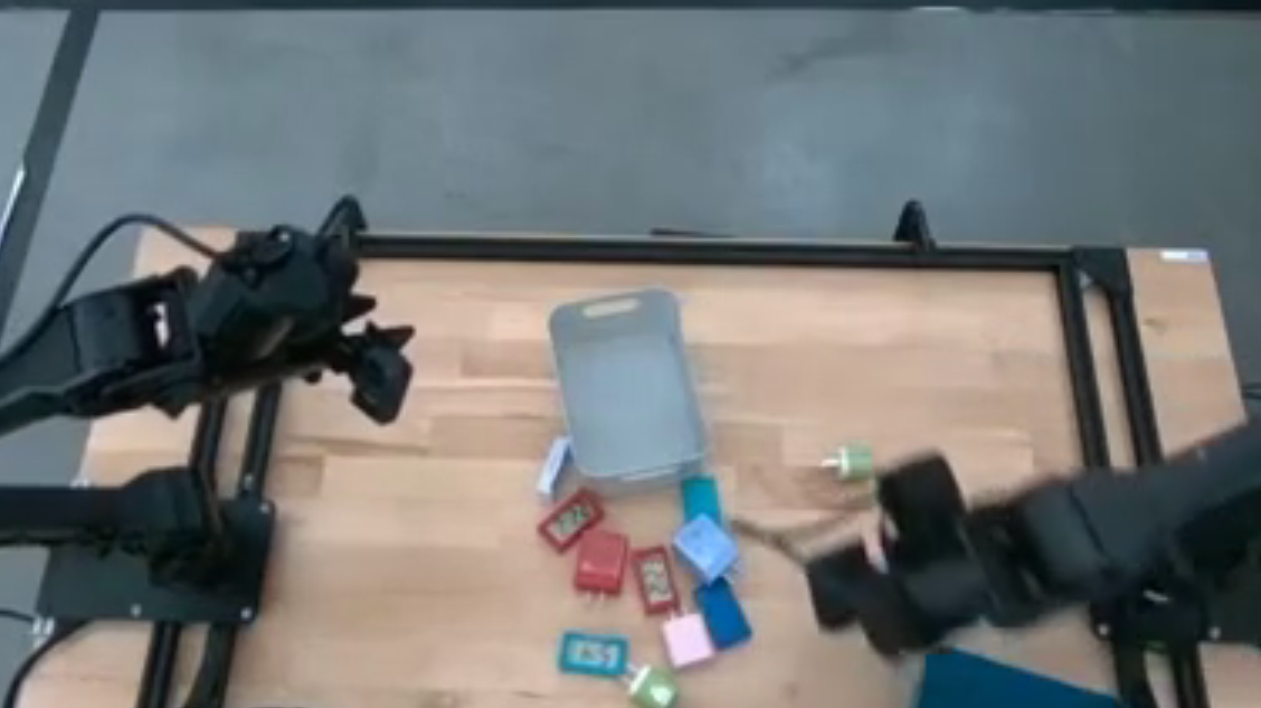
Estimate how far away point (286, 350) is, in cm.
78.0
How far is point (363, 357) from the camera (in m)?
0.802
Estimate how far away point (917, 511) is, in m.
0.784
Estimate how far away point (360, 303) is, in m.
0.902
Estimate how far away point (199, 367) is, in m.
0.698
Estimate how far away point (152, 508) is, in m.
0.901
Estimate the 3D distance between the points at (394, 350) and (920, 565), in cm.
41.5
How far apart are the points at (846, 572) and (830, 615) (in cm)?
3.4
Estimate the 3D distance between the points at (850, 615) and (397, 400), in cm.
37.5
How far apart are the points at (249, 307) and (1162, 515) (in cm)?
58.9
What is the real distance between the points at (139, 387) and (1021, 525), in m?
0.572
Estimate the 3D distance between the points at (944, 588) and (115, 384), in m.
0.542
